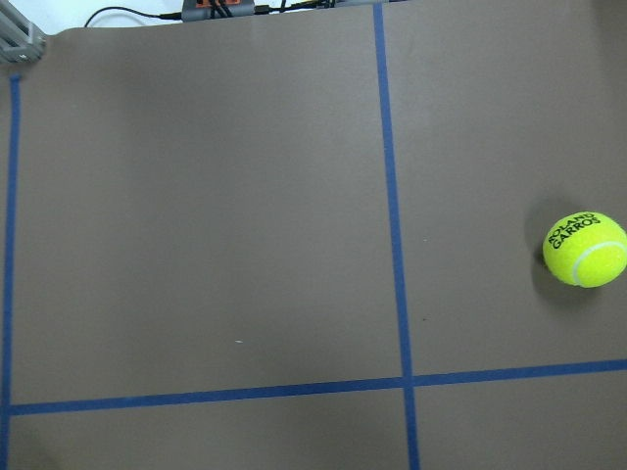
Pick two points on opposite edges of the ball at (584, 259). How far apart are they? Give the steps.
Physical size: about 6.8 cm
Opposite edges: (584, 211), (584, 287)
Size in pixels = 287 - 211 = 76 px
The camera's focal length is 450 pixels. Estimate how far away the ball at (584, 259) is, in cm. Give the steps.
Depth = focal length * physical size / size in pixels = 450 * 6.8 / 76 = 40.3 cm
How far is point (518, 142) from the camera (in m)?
0.466
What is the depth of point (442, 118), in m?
0.473
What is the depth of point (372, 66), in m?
0.484
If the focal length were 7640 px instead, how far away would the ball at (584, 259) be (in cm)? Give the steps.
Depth = focal length * physical size / size in pixels = 7640 * 6.8 / 76 = 683.6 cm
